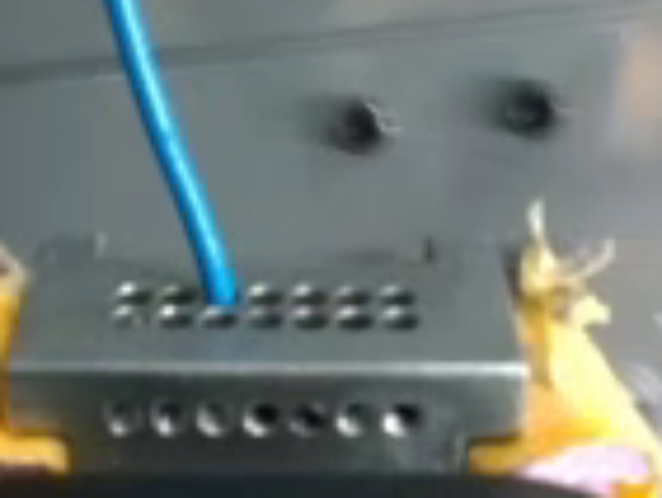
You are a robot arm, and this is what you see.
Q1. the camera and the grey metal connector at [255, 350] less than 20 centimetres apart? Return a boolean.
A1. true

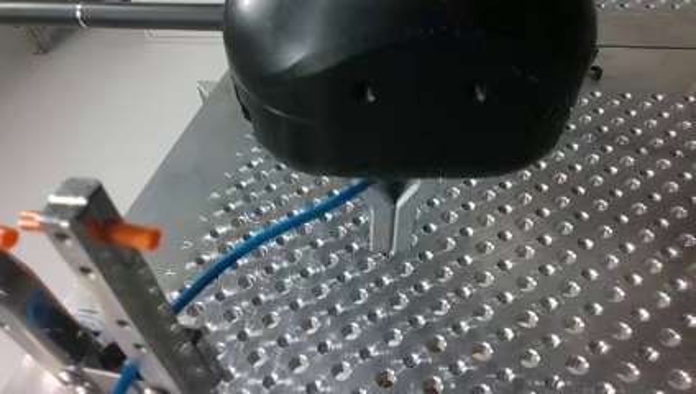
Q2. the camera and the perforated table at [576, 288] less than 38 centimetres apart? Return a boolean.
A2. true

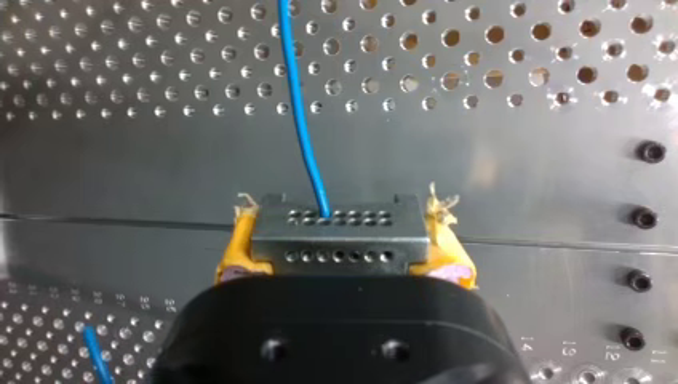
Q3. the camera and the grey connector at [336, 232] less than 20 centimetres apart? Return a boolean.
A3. true

